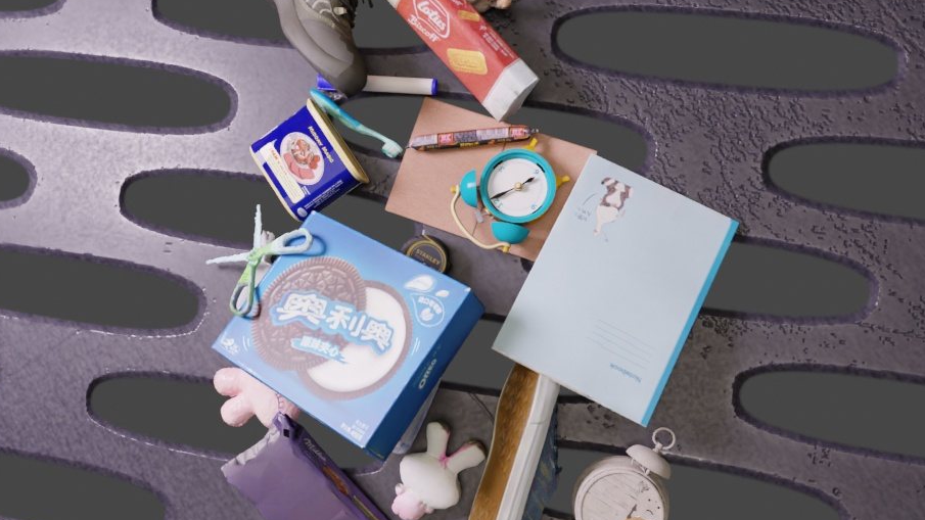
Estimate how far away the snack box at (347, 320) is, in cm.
100.6
